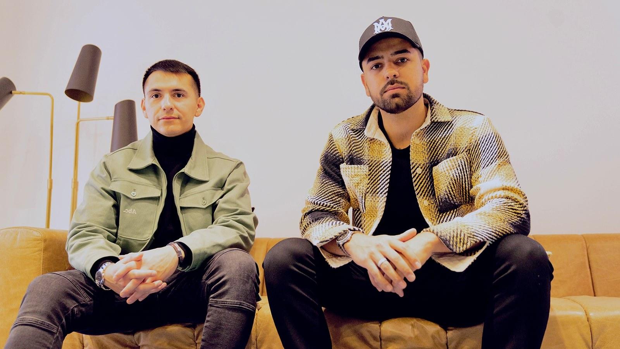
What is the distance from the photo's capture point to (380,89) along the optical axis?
1.65 metres

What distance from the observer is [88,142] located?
2.97 metres

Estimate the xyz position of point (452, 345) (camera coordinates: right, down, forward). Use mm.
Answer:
(425, 510, 1445)

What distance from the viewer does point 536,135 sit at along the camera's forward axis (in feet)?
8.02

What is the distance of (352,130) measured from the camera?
1756mm

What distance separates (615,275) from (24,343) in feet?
7.24

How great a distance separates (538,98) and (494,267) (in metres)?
1.49

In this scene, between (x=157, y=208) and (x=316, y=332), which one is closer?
(x=316, y=332)

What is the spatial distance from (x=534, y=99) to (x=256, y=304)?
181 centimetres

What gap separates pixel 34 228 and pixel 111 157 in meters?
0.37

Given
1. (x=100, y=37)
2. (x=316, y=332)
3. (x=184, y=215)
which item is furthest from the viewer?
(x=100, y=37)

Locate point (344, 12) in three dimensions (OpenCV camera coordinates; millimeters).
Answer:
(192, -908, 2713)

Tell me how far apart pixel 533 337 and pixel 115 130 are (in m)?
2.23

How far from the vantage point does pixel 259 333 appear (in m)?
1.64

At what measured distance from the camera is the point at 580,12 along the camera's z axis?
2.50m

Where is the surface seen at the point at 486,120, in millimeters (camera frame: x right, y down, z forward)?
(583, -180, 1600)

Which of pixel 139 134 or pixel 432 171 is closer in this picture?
pixel 432 171

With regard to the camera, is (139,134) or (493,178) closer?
(493,178)

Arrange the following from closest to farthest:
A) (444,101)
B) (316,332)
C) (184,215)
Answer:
(316,332)
(184,215)
(444,101)

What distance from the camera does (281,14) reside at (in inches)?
110

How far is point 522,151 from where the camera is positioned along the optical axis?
8.04ft

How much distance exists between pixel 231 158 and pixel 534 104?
156 cm

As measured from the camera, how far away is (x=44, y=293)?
1412 mm
